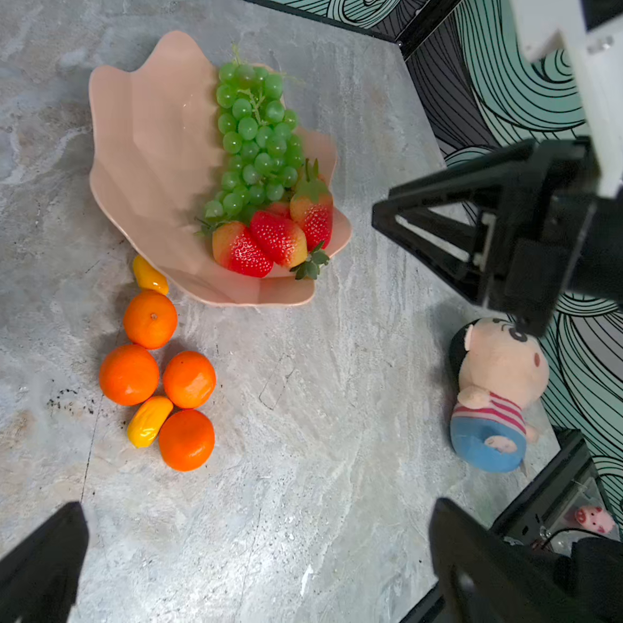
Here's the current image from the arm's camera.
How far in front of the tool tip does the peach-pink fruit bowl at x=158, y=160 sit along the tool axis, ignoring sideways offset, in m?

0.304 m.

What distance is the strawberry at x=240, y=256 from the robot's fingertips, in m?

0.247 m.

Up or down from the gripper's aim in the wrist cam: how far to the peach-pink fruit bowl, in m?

Up by 0.054 m.

